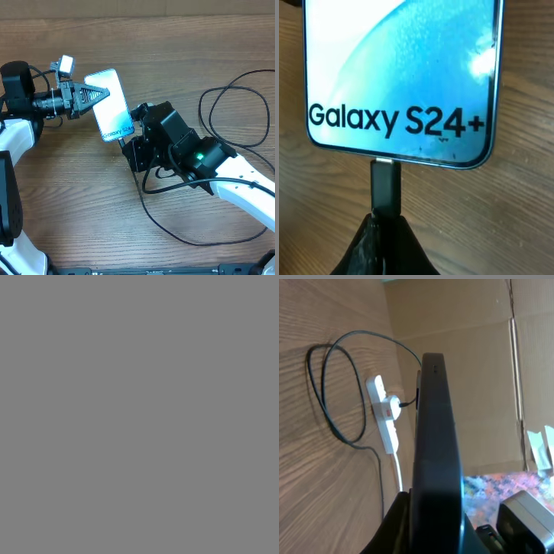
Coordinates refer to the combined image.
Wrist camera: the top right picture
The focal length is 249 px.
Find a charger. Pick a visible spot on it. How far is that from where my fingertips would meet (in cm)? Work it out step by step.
Where the fingertips would meet: pixel (390, 227), depth ≈ 9.5 cm
Charger: pixel (385, 187), depth ≈ 8.6 cm
Ahead = object depth - fingertip depth = 8.6 - 9.5 = -0.9 cm
Right of the fingertips ≈ -0.2 cm
Down from the fingertips ≈ -1.7 cm
Straight-line distance = √(ahead² + right² + down²) = √((-0.9)² + (-0.2)² + (-1.7)²) = 1.9 cm
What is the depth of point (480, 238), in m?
0.219
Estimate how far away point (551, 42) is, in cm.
21.1
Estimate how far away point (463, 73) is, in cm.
7.2
